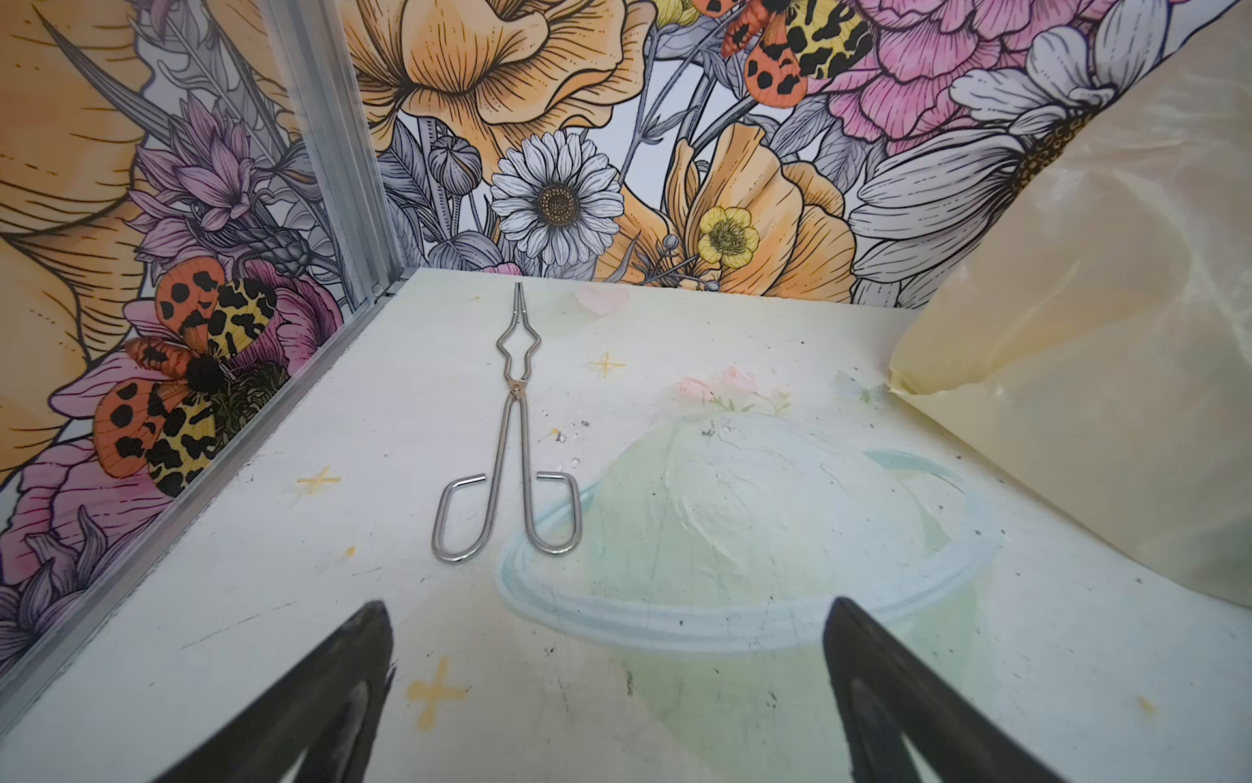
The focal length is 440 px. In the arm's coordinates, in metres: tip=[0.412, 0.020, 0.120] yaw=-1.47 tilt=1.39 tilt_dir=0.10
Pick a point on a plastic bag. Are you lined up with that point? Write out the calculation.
Plastic bag: at (1076, 352)
Spot straight below the gripper: (595, 781)
Offset right in the image ≈ 0.234 m
Offset up in the image ≈ 0.134 m
Image right, in the arm's axes = (cos(yaw), sin(yaw)) = (cos(-1.47), sin(-1.47)) = (0.101, -0.995)
Image up, in the arm's axes = (-sin(yaw), cos(yaw)) = (0.995, 0.101)
Move = offset right · image right + offset up · image up = 0.234 · (0.101, -0.995) + 0.134 · (0.995, 0.101) = (0.157, -0.219) m
Target = tip + move = (0.412, 0.020) + (0.157, -0.219) = (0.569, -0.199) m
Distance to move = √(0.157² + (-0.219)²) = 0.269 m
Lined up (within 0.02 m)? 0.269 ≥ 0.02, so no
